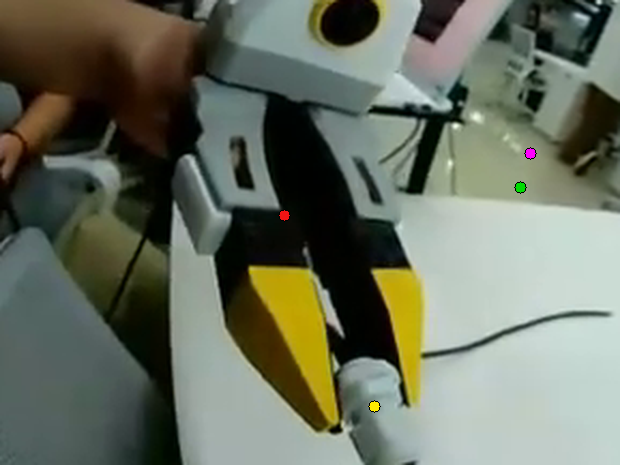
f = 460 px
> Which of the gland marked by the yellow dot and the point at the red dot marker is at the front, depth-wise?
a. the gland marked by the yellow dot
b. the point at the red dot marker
a. the gland marked by the yellow dot
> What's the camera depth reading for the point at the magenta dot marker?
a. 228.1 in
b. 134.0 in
b. 134.0 in
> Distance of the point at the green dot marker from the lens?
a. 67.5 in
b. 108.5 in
b. 108.5 in
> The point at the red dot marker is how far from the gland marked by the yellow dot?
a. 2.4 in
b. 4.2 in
a. 2.4 in
